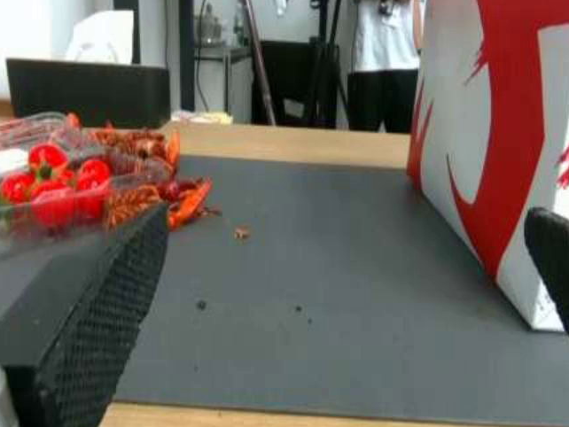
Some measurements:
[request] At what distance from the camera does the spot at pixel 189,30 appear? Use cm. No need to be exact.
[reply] about 136 centimetres
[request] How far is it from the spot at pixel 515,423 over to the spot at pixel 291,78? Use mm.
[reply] about 2630 millimetres
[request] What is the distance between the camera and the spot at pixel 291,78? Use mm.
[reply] about 2720 millimetres
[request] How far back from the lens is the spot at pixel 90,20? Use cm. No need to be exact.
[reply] about 75 centimetres
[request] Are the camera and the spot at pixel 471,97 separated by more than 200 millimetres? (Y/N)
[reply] Y
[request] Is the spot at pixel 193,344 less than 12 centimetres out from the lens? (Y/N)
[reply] N
